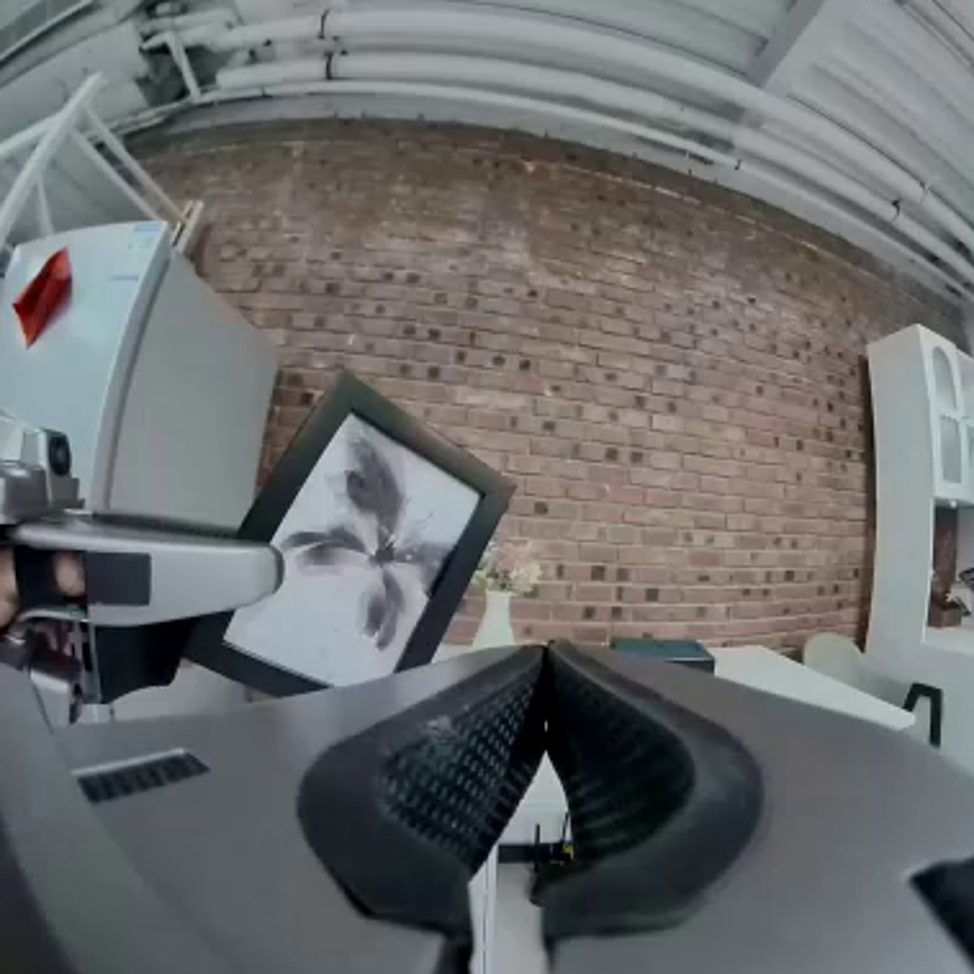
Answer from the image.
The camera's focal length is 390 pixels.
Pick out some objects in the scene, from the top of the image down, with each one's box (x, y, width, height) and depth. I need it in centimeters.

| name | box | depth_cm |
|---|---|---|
| white vase | [473, 591, 44, 59] | 84.4 |
| white chair | [802, 632, 77, 62] | 107.8 |
| dark box | [609, 637, 105, 36] | 88.6 |

